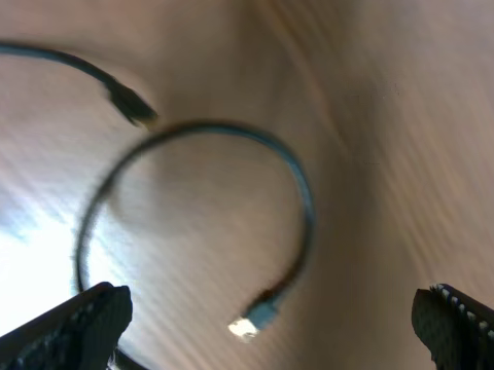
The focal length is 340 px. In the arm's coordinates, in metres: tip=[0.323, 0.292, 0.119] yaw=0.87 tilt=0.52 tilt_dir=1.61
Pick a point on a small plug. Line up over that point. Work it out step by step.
Small plug: pixel (246, 327)
Going straight down, the gripper lands at: (192, 214)
Error right in the picture: about 0.038 m
Error up in the picture: about -0.088 m
Picture right, in the arm's axes = (cos(yaw), sin(yaw)) = (cos(0.87), sin(0.87)) = (0.645, 0.764)
Picture up, in the arm's axes = (-sin(yaw), cos(yaw)) = (-0.764, 0.645)
Move = error right * picture right + error up * picture up = 0.038 * (0.645, 0.764) + (-0.088) * (-0.764, 0.645) = (0.092, -0.028) m
Target = tip + move = (0.323, 0.292) + (0.092, -0.028) = (0.415, 0.264) m
Length of the move = sqrt(0.092^2 + (-0.028)^2) = 0.096 m
Already lined up (within 0.02 m)? 0.096 >= 0.02, so no
